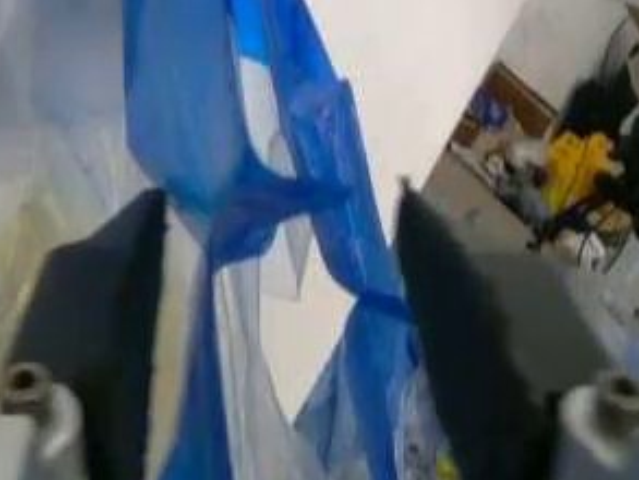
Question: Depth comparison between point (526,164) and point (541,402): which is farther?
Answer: point (526,164)

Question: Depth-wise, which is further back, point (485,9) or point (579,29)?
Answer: point (579,29)

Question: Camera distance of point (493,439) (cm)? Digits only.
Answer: 9.9

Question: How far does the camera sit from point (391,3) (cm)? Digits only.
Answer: 49.9

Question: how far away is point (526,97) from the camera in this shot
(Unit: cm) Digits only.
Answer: 413.4

